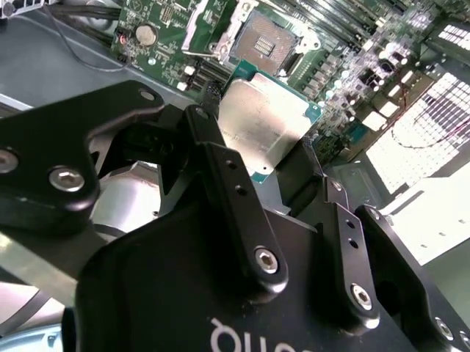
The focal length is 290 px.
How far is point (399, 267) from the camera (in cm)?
10.4
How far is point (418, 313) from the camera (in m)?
0.090
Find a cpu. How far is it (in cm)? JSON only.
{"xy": [264, 125], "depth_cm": 14.2}
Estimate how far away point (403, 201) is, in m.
0.263
